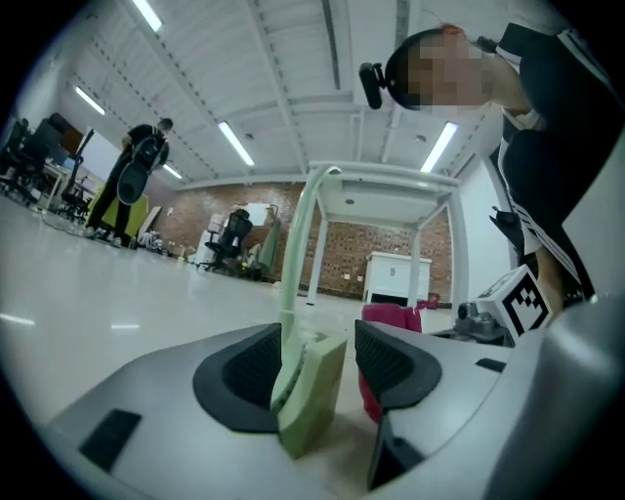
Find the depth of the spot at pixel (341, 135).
approximately 2437 mm

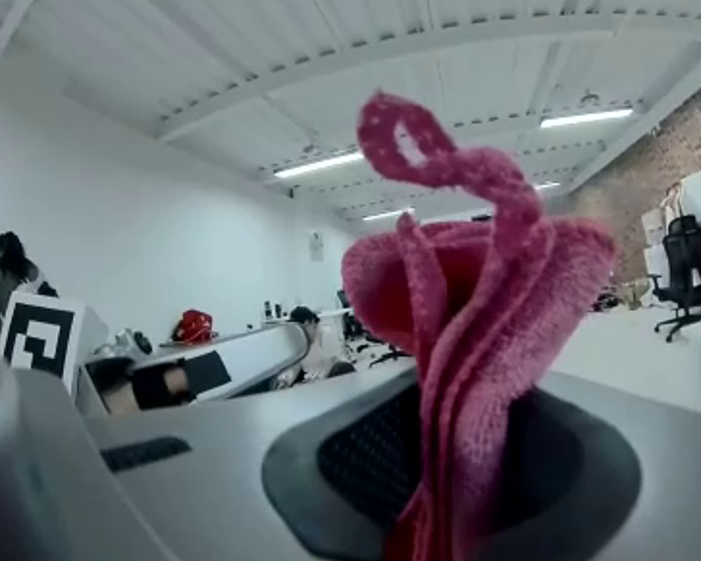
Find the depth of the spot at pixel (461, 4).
approximately 1383 mm

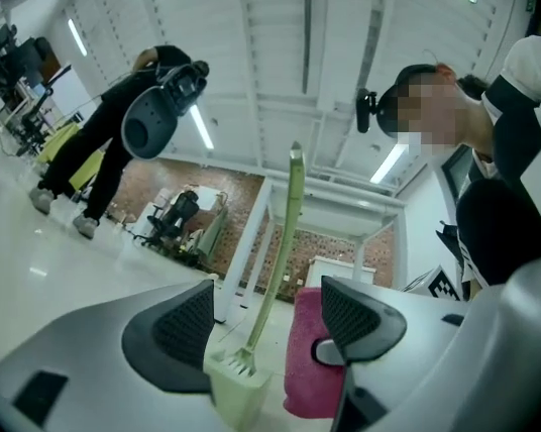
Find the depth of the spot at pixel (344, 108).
approximately 2071 mm

